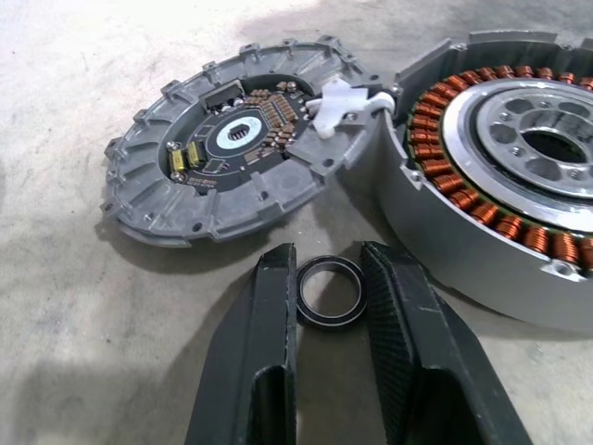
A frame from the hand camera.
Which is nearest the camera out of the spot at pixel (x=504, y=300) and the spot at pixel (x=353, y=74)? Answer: The spot at pixel (x=504, y=300)
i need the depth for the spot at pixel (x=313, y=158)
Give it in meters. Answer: About 0.094 m
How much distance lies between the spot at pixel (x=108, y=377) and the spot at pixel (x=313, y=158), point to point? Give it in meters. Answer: About 0.076 m
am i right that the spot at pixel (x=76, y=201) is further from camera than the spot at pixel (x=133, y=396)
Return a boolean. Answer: True
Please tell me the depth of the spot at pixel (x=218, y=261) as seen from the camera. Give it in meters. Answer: About 0.105 m
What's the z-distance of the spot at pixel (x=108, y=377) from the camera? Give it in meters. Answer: About 0.089 m
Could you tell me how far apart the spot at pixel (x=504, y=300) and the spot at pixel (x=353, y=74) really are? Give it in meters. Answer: About 0.078 m
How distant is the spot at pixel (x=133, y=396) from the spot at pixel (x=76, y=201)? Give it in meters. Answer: About 0.070 m
